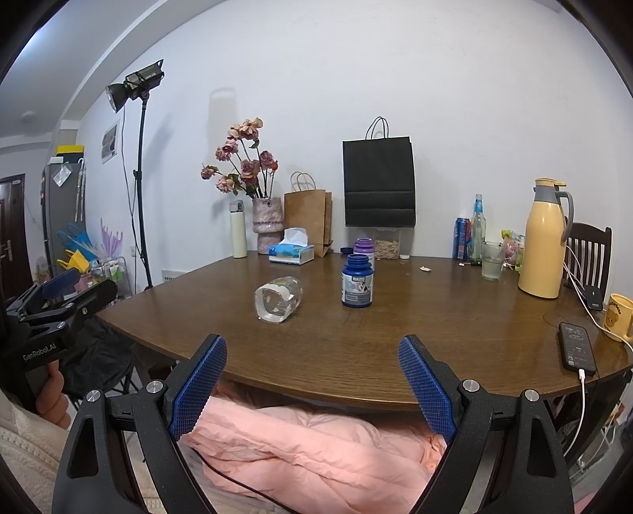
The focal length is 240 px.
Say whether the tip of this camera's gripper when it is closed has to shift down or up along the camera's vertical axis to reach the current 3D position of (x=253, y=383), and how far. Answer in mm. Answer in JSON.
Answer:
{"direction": "down", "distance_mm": 108}

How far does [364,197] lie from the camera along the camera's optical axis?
2.687 feet

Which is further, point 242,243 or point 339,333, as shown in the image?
point 242,243

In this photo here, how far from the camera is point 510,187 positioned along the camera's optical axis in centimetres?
71.8

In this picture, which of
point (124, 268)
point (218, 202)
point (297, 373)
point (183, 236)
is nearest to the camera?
point (297, 373)

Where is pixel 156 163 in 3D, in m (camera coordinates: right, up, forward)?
(-1.014, 0.680, 1.228)

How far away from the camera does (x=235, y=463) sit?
228mm

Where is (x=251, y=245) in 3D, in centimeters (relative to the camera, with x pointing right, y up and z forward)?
(-29.3, 10.8, 112.9)

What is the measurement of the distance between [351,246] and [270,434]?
858 mm

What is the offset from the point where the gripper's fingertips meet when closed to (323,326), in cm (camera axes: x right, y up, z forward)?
(1.7, -6.3, 27.5)

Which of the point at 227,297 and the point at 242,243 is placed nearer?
the point at 227,297

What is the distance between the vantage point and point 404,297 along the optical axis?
1.662 feet

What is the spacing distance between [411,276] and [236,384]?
525 mm

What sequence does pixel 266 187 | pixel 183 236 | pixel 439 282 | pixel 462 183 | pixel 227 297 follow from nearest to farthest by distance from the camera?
1. pixel 227 297
2. pixel 439 282
3. pixel 462 183
4. pixel 266 187
5. pixel 183 236

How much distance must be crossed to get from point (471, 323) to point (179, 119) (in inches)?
64.91

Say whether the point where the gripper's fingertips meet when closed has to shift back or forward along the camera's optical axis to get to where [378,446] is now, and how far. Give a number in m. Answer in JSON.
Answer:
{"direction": "forward", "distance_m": 0.085}

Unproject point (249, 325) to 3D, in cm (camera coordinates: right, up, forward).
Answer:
(-11.0, -10.1, 40.9)

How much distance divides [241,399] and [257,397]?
0.029 metres

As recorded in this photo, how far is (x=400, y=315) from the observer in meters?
0.423

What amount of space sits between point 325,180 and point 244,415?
2.971ft

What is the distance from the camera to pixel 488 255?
1.894 ft

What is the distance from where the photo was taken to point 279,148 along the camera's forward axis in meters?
0.984

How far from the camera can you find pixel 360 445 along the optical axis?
0.193 meters

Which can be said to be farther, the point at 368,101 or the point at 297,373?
the point at 368,101

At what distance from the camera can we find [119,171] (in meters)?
1.371

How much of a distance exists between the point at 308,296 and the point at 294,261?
295 millimetres

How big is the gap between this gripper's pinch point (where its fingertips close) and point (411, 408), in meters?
0.179
